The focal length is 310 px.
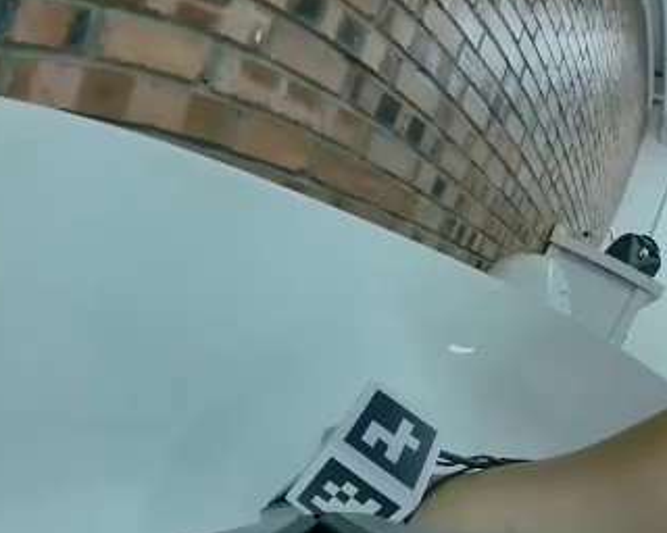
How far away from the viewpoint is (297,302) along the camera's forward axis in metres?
0.389

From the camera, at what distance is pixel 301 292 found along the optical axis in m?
0.393

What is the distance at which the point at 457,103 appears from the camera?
574 millimetres

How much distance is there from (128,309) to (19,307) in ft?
0.324

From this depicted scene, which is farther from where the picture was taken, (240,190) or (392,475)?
(240,190)

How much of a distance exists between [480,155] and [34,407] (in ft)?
2.810

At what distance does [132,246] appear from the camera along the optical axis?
0.861ft

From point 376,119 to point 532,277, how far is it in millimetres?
517

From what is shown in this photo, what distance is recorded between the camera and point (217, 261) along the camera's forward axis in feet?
1.075

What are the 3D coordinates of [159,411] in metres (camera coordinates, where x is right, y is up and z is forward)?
(-0.191, -0.151, 0.286)

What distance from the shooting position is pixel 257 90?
13.98 inches

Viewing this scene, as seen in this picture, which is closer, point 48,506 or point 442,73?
point 48,506

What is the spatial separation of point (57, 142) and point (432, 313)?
0.447 meters

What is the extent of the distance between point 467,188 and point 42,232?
749mm

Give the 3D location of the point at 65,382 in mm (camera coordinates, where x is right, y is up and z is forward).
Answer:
(-246, -93, 217)

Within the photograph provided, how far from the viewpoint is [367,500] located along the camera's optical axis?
143 mm

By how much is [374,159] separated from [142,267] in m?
0.377

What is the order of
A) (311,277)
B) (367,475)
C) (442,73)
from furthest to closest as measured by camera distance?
(442,73) > (311,277) > (367,475)

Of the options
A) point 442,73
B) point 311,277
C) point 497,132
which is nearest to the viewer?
point 311,277

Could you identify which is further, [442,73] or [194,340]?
[442,73]

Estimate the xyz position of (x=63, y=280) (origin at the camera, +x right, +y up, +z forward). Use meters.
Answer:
(-0.232, 0.001, 0.222)

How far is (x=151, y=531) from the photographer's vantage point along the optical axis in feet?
0.759

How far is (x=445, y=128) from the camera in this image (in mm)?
579
